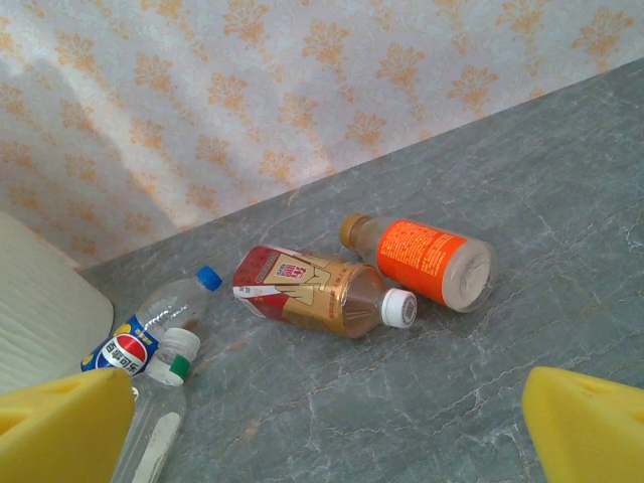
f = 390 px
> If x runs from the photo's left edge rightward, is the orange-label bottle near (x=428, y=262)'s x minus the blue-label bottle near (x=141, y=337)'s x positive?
Yes.
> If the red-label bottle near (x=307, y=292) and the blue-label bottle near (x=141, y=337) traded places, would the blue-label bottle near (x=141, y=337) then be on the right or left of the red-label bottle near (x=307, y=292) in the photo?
Right.
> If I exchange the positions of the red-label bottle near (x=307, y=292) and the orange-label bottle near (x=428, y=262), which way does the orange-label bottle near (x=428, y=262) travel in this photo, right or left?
Left.
